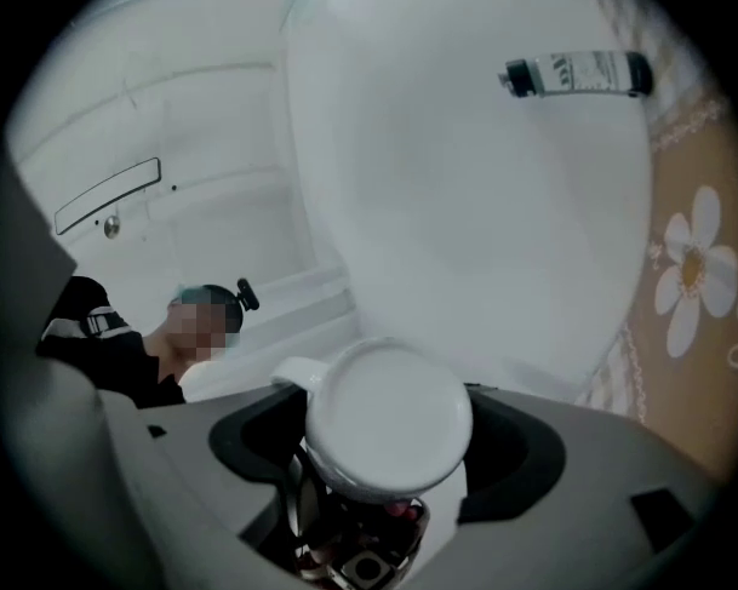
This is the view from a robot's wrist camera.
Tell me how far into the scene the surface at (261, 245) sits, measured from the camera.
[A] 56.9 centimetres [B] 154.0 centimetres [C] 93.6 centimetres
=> B
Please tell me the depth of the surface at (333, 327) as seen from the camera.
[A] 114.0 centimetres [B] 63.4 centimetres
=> A
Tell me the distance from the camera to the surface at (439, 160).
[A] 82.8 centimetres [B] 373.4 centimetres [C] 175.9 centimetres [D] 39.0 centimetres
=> D
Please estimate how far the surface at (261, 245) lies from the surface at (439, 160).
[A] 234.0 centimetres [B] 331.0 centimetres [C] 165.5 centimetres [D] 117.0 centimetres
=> C
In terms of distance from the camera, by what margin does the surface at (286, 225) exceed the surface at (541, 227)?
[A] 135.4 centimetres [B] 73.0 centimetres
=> A
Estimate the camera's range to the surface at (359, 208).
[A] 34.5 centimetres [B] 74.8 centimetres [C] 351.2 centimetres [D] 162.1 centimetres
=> B
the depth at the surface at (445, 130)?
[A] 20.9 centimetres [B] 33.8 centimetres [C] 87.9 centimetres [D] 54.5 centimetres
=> B
